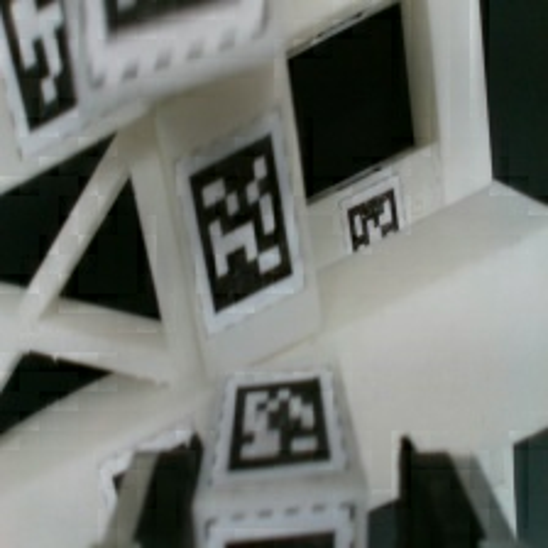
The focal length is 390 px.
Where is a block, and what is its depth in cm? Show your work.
Position in the image: (282, 466)
Opposite edges: (206, 458), (358, 458)
Size in pixels = 358 - 206 = 152 px
Actual size ~ 2.6 cm
Depth = focal length * actual size / size in pixels = 390 * 2.6 / 152 = 6.7 cm
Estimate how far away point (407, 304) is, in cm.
9.7
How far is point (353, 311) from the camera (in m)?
0.10
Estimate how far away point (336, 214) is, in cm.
16.9
